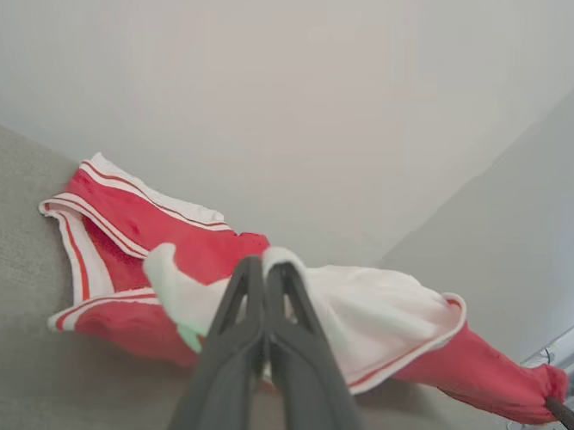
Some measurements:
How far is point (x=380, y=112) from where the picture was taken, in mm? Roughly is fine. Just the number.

624

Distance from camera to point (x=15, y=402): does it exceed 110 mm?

Yes

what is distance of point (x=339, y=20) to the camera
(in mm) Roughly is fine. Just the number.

521

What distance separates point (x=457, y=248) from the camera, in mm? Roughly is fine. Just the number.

829

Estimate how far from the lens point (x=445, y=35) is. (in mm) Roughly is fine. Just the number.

569

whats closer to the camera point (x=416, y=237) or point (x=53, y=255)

point (x=53, y=255)

